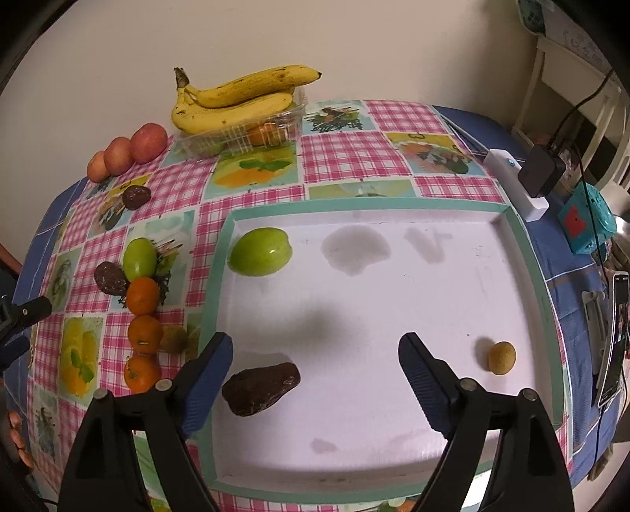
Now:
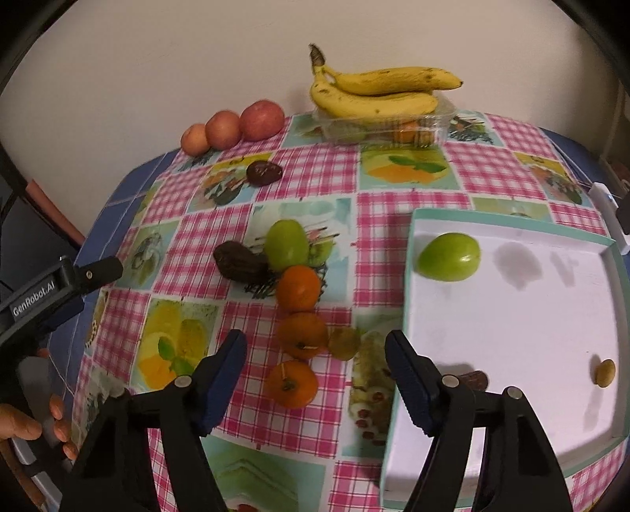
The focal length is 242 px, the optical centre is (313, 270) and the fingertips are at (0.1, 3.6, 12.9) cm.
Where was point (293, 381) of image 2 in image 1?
[134, 370]
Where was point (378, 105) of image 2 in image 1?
[226, 115]
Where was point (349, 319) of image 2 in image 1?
[182, 318]
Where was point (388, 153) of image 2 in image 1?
[241, 158]
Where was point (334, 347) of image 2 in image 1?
[164, 342]
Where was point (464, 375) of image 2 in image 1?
[268, 367]
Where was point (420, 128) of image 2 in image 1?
[271, 129]
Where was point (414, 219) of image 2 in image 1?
[231, 221]
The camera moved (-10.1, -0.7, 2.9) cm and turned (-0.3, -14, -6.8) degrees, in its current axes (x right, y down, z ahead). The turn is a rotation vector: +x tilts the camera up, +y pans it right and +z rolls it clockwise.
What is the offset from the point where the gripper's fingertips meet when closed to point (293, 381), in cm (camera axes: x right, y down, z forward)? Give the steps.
Same point in image 1: (134, 370)
Lens distortion: too large to triangulate
Estimated depth ≈ 14.5 cm
Right of the camera ≈ -1.3 cm
Down from the camera ≈ 7.2 cm
From the fingertips = (right, down, depth) − fingertips = (-1.3, 7.2, 14.5) − (0.1, 3.6, 12.9) = (-1.4, 3.6, 1.6) cm
Is that point where the fingertips would close? no
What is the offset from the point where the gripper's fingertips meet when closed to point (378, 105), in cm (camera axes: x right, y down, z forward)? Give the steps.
Same point in image 1: (226, 115)
Lens distortion: too large to triangulate
Estimated depth ≈ 22.9 cm
Right of the camera ≈ 7.6 cm
Down from the camera ≈ -19.5 cm
From the fingertips = (right, down, depth) − fingertips = (7.6, -19.5, 22.9) − (0.1, 3.6, 12.9) = (7.5, -23.1, 10.0) cm
Is that point where the fingertips would close? no
